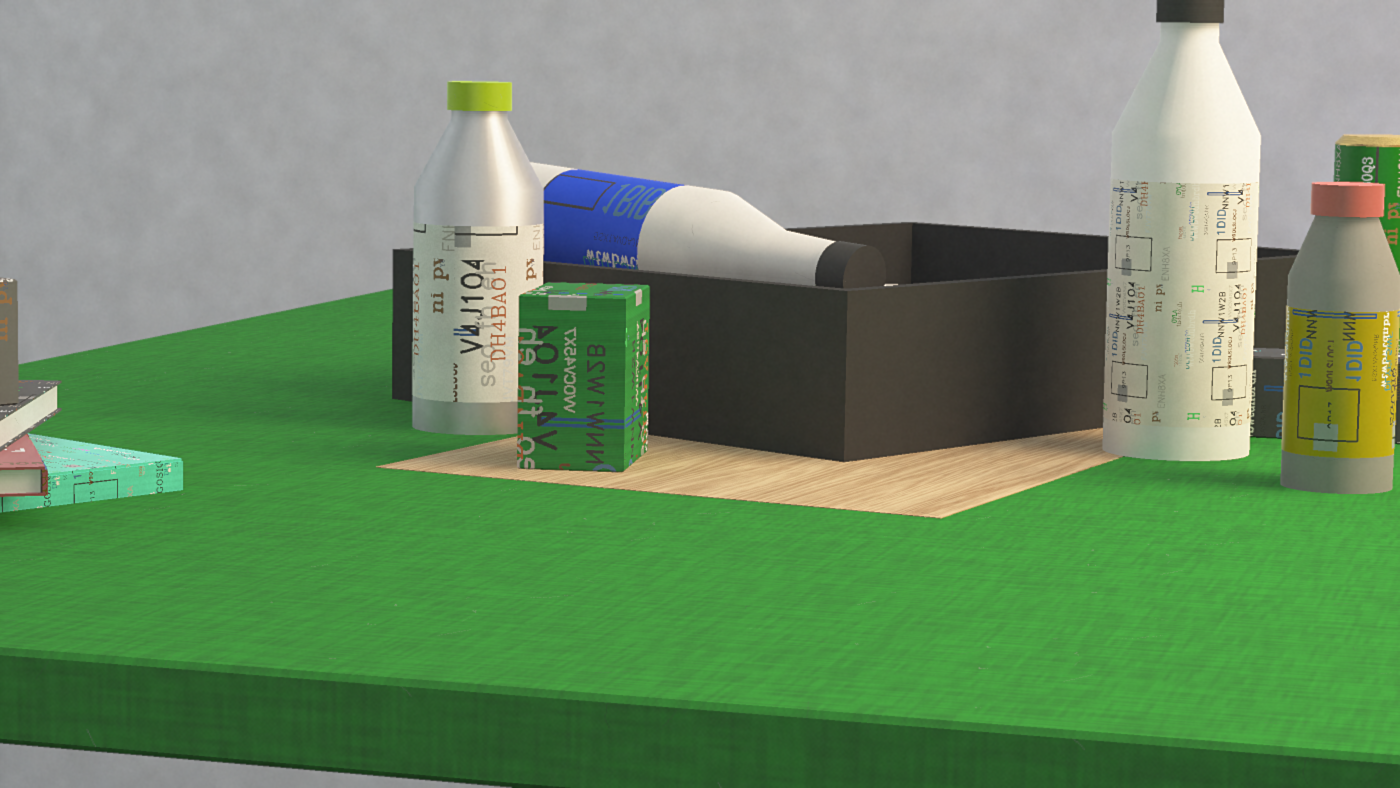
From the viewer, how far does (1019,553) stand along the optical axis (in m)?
1.173

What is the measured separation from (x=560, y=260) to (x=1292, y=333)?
1.262 feet

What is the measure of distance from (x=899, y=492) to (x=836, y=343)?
4.24 inches

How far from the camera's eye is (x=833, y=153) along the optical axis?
158.55 inches

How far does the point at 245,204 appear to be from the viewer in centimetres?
434.6

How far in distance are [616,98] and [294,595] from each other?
121.88 inches

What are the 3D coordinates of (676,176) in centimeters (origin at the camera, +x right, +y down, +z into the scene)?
(-3.0, -27.7, 410.9)

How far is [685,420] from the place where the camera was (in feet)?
4.825

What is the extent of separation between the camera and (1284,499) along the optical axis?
1.319 meters

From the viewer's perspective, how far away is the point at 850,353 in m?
1.402

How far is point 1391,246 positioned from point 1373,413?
41.6cm

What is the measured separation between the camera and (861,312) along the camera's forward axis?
1.405 metres

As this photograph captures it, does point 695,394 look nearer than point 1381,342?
No

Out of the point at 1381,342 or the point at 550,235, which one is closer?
the point at 1381,342

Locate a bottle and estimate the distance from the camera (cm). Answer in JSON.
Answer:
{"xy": [1182, 251], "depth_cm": 141.8}

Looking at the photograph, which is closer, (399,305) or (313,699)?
(313,699)

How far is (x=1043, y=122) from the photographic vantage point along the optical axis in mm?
3923

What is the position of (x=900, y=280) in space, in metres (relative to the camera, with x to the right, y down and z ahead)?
(0.117, -0.066, 1.875)
